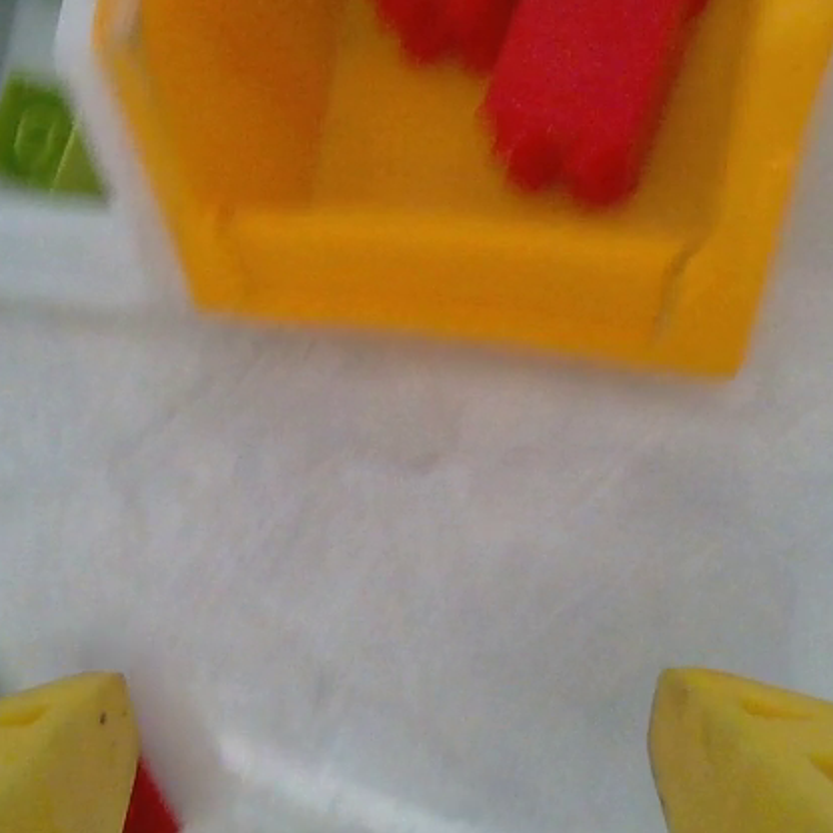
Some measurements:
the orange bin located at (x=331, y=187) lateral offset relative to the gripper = 0.014 meters left.
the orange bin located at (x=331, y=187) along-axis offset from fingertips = 0.143 meters.
